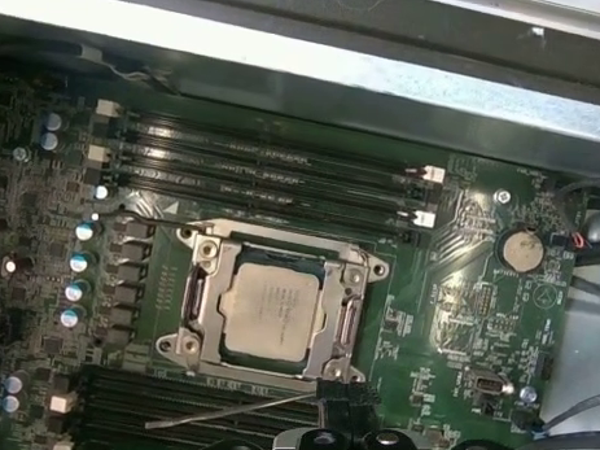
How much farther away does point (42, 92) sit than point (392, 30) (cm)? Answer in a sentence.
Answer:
The offset in depth of point (42, 92) relative to point (392, 30) is 14.9 cm.
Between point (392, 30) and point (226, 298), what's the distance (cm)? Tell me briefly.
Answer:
As the crow flies, point (392, 30) to point (226, 298) is 17.6 cm.
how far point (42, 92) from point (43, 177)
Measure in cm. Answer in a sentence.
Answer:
The vector from point (42, 92) to point (43, 177) has a length of 4.0 cm.
